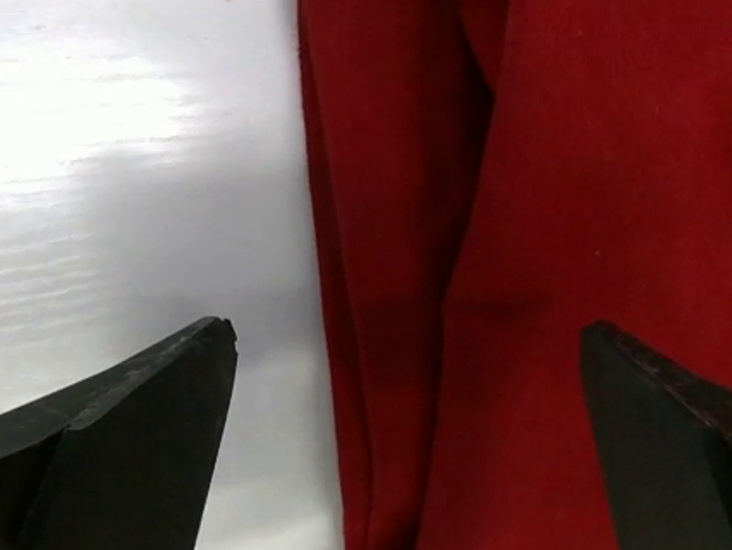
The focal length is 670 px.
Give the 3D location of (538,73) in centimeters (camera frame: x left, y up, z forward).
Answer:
(-3.7, 4.4, 14.1)

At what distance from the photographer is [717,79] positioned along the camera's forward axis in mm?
149

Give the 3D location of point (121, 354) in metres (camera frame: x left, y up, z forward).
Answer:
(0.058, -0.019, 0.166)

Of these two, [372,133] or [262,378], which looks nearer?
[372,133]

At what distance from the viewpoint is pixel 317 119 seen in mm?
155

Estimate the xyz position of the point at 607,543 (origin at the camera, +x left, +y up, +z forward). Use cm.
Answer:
(-6.6, -7.3, 17.9)

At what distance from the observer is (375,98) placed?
0.498ft

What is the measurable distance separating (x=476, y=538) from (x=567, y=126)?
4.17 inches

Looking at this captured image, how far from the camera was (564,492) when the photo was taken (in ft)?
0.564

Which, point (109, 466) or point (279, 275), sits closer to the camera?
point (109, 466)

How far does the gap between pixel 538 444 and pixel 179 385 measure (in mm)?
91

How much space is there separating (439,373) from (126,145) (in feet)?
0.295

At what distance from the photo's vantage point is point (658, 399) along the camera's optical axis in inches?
3.75

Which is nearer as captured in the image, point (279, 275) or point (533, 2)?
point (533, 2)

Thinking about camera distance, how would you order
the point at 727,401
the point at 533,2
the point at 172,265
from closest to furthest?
1. the point at 727,401
2. the point at 533,2
3. the point at 172,265

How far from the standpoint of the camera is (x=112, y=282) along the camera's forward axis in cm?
16.1

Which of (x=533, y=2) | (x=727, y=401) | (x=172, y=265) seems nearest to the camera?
(x=727, y=401)

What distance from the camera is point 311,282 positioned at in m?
0.169

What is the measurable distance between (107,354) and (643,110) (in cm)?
13.7

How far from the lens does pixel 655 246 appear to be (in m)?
0.158

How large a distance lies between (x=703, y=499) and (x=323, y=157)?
108mm

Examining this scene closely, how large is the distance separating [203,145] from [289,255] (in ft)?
0.106

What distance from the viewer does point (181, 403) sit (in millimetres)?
122
